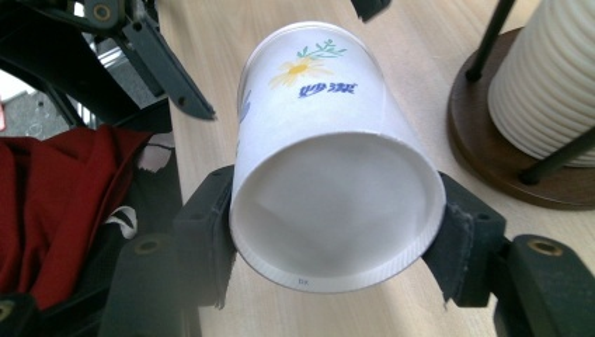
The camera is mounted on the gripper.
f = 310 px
- How far away does pixel 205,18 sit from the point where this was shot? Measure in meters. Leave out the unit.
= 0.263
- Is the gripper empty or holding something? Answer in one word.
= Holding
- What's the distance to the paper cup at 330,153 from the camera position? Measure in meters. Leave out the unit.
= 0.057
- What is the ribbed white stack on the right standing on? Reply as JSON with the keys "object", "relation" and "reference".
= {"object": "ribbed white stack", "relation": "on", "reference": "round dark brown base"}
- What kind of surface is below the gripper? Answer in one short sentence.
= It is a light wood-coloured desk top.
